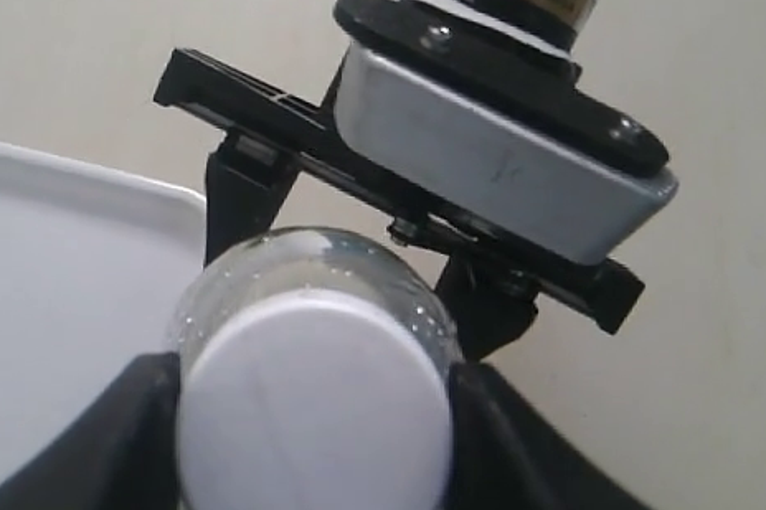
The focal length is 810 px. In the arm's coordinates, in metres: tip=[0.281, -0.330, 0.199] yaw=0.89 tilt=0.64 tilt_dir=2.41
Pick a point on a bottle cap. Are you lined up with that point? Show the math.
Bottle cap: at (312, 436)
Where the gripper would land if it went straight down: (295, 429)
Offset right in the image ≈ -0.002 m
Offset up in the image ≈ -0.002 m
Image right, in the arm's axes = (cos(yaw), sin(yaw)) = (cos(0.89), sin(0.89)) = (0.629, 0.777)
Image up, in the arm's axes = (-sin(yaw), cos(yaw)) = (-0.777, 0.629)
Move = offset right × image right + offset up × image up = -0.002 × (0.629, 0.777) + (-0.002) × (-0.777, 0.629) = (0.000, -0.003) m
New position = tip + move = (0.281, -0.330) + (0.000, -0.003) = (0.281, -0.333) m
Distance to move = √(0.000² + (-0.003)²) = 0.003 m
Lined up (within 0.02 m)? 0.003 < 0.02, so yes
